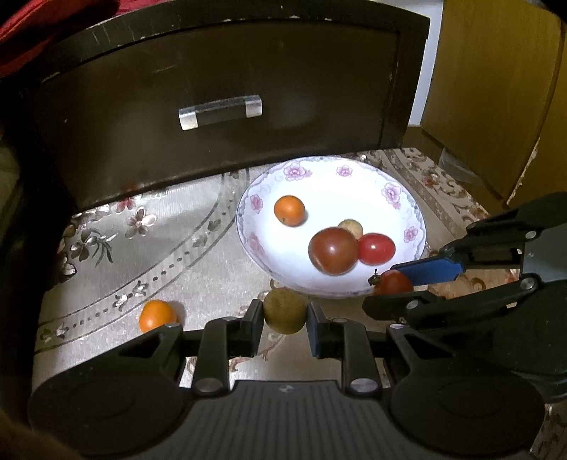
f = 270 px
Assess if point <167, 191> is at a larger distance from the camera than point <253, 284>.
Yes.
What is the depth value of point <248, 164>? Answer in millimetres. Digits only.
328
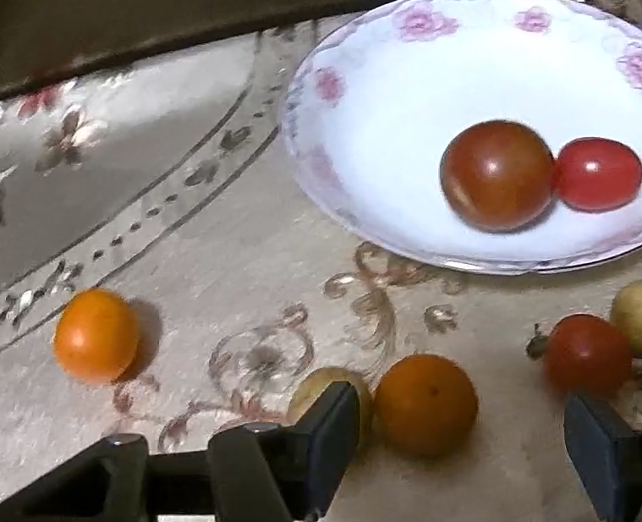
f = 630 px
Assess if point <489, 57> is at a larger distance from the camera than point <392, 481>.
Yes.
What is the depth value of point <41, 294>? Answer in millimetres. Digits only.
252
